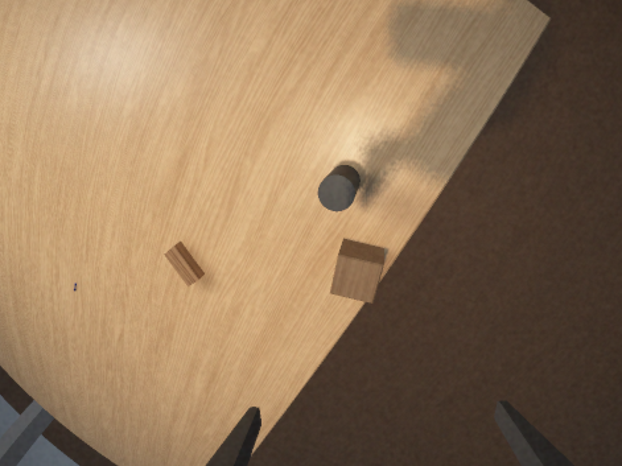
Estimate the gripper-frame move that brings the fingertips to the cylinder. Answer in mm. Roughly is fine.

19 millimeters left, 79 millimeters up and 175 millimeters forward.

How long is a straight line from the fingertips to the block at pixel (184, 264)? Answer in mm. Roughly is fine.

324 millimeters.

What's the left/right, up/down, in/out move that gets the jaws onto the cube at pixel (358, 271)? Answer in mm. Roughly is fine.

4 millimeters left, 5 millimeters up and 203 millimeters forward.

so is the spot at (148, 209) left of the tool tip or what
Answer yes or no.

Yes.

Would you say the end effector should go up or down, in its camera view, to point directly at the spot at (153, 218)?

Up.

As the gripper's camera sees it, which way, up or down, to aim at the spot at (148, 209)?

Up.

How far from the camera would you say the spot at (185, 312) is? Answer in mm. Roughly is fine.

397 millimeters.

